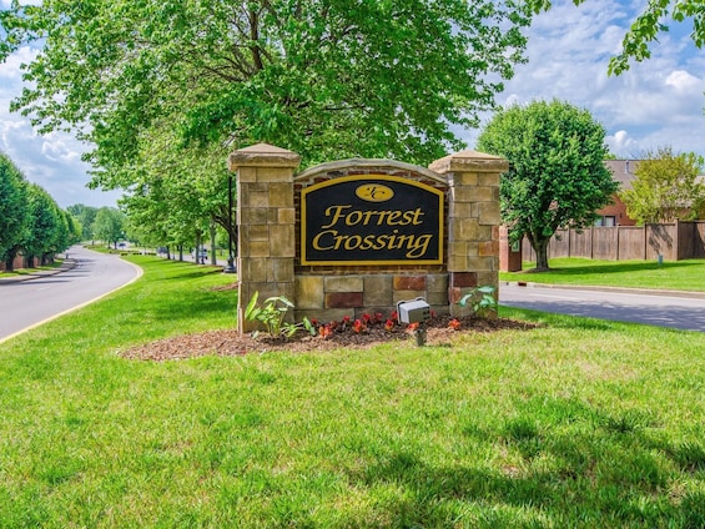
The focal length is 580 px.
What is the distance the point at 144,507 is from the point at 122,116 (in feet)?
34.8

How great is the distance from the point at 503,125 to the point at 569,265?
851cm

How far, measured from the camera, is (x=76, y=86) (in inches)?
485

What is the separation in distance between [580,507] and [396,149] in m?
10.6

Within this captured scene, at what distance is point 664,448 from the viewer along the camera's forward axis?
11.2 ft

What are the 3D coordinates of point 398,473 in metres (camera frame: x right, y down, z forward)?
(0.26, 1.15, 3.19)

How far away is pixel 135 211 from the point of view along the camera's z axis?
27.1 metres

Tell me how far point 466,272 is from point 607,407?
4.09 meters

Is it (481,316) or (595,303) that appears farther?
(595,303)

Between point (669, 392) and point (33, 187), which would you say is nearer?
point (669, 392)

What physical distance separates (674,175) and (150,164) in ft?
114

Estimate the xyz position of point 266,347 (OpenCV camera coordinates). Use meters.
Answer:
(-1.02, 0.98, 6.87)

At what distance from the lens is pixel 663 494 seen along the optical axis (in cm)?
290

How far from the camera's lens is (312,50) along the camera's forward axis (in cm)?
1125

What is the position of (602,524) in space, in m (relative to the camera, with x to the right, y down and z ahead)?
(1.15, 1.19, 2.62)

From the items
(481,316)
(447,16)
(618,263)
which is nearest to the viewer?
(481,316)

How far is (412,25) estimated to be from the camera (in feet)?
38.4

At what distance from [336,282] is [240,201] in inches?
66.1

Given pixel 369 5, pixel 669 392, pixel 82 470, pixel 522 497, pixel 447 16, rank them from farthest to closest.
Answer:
pixel 447 16, pixel 369 5, pixel 669 392, pixel 82 470, pixel 522 497

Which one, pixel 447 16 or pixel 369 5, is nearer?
pixel 369 5

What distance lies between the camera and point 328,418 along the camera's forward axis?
4.14 m

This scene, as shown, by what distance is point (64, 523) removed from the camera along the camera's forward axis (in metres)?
2.80

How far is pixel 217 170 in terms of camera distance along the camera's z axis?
15.2 meters
